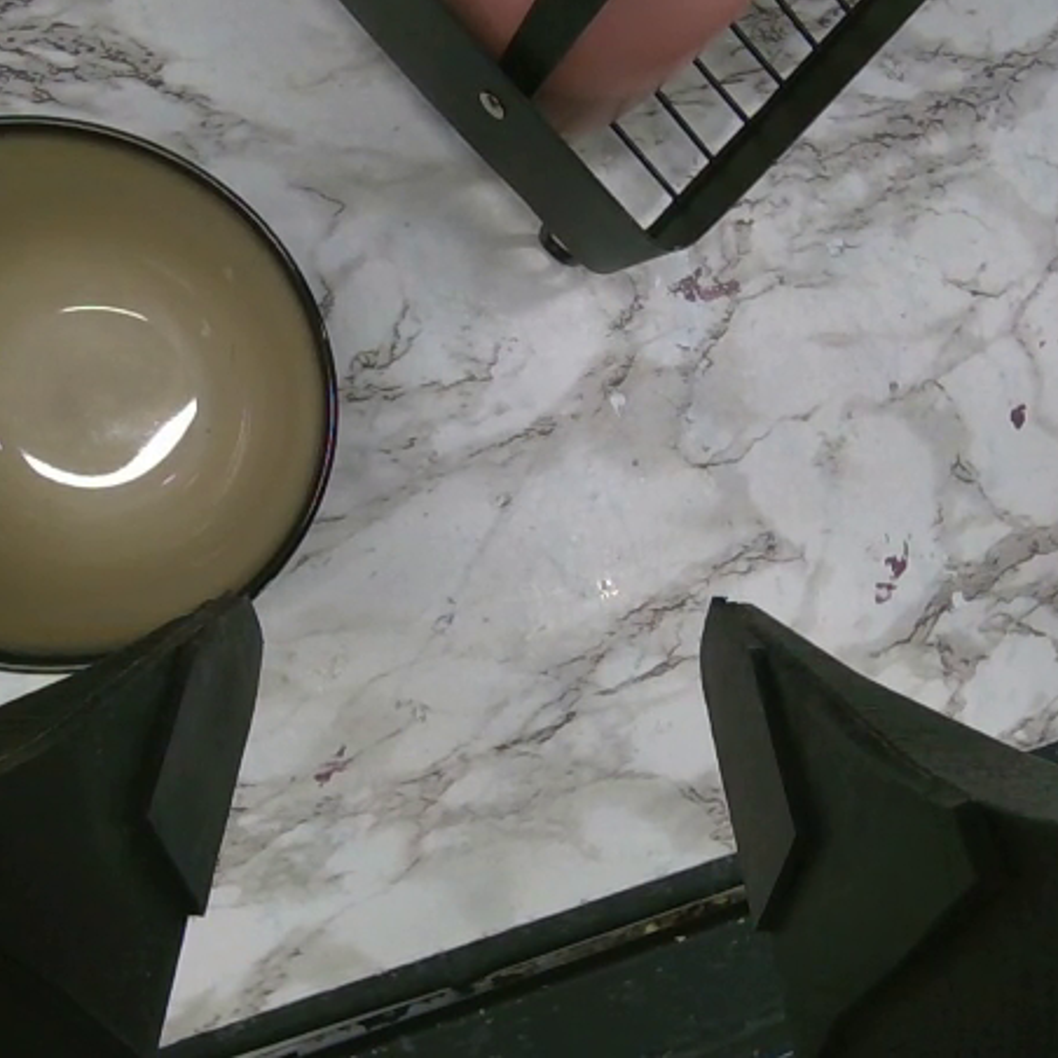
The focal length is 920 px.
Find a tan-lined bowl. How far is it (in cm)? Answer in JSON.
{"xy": [52, 380], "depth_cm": 25.2}
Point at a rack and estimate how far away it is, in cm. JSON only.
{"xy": [593, 181], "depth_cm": 23.2}
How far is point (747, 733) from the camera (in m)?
0.126
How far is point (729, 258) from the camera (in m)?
0.320
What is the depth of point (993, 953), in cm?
6.1
